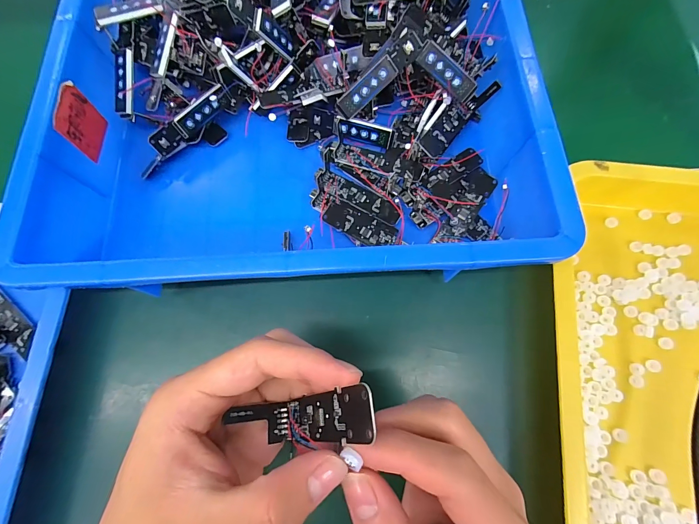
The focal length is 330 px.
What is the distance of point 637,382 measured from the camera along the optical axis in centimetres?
23.8

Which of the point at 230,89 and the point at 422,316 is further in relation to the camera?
the point at 230,89

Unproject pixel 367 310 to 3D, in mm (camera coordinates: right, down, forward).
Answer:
(15, 39, 262)

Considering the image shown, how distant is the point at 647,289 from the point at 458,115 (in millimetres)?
203

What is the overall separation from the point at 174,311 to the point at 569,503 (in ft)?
0.981

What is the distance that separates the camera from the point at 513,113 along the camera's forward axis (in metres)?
0.247

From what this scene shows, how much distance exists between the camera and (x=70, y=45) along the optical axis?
258 mm

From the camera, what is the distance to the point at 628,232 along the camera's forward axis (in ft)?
0.878

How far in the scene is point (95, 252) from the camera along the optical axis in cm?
26.1

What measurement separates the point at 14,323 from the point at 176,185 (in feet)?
0.533

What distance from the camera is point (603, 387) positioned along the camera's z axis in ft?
0.783

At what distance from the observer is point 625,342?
24.9cm

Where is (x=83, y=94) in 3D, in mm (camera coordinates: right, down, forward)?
(-219, -138, 269)

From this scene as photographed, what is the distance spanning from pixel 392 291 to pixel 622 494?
20.3 cm

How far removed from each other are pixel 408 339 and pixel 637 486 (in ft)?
0.578

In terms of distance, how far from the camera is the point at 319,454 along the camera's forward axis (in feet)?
0.396

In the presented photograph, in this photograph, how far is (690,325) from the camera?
0.245m

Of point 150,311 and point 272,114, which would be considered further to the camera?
point 272,114

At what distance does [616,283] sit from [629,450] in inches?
4.68

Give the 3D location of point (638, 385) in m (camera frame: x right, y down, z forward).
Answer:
(0.210, 0.089, 0.237)

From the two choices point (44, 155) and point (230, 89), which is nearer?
point (44, 155)
